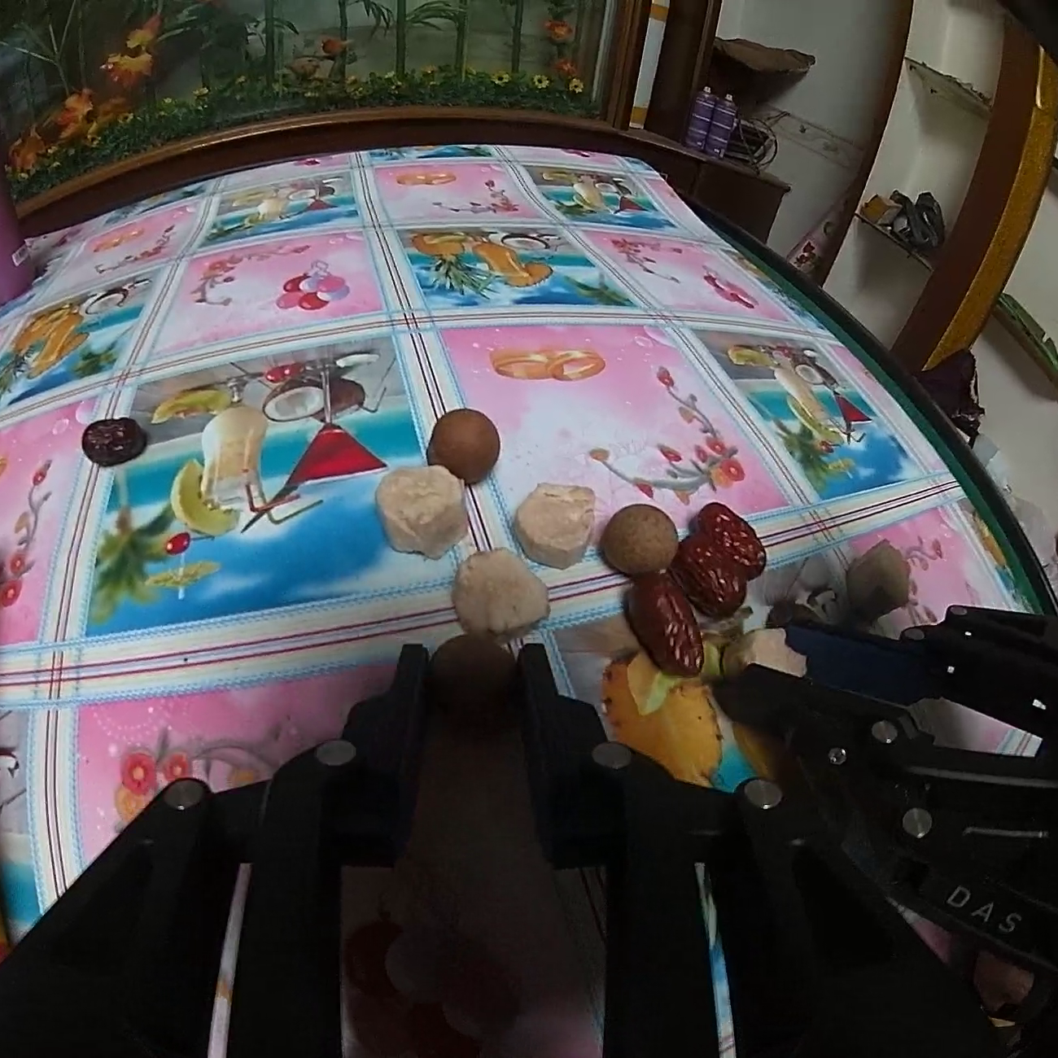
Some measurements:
### If the small round brown fruit @ x=472, y=670 were moved to the other side of the purple bottle @ x=698, y=145, which way would it travel in the picture, right or left?
right

### The purple bottle @ x=698, y=145 sits toward which compass direction, west or east, if this photo was taken with the camera level and looking north?
east

